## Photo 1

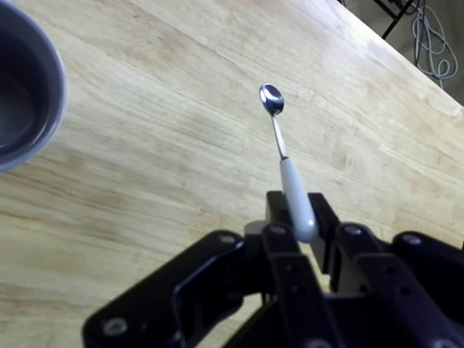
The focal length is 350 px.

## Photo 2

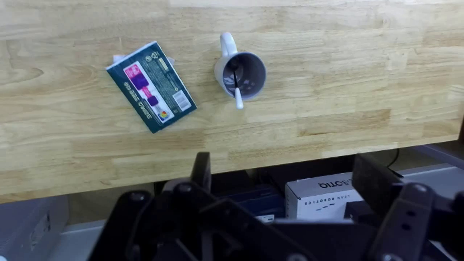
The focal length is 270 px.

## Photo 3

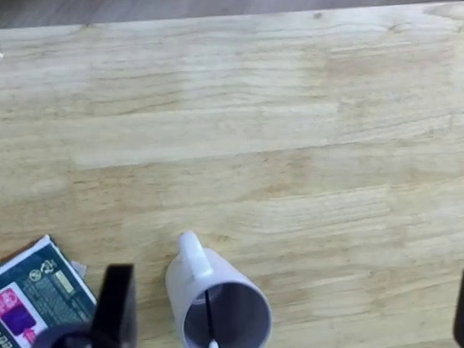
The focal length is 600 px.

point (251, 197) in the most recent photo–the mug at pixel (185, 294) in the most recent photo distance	5.9 in
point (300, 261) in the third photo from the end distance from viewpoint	4.0 in
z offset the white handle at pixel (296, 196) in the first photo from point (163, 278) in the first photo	2.3 in
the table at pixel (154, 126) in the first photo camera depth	13.0 in
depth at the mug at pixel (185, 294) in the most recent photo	21.1 in
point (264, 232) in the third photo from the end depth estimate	5.0 in
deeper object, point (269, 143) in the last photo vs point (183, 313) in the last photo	point (269, 143) in the last photo
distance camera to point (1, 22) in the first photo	7.2 in
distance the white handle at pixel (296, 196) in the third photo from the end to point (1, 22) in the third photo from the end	6.8 in
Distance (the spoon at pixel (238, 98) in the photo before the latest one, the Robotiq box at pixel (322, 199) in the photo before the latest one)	25.2 in
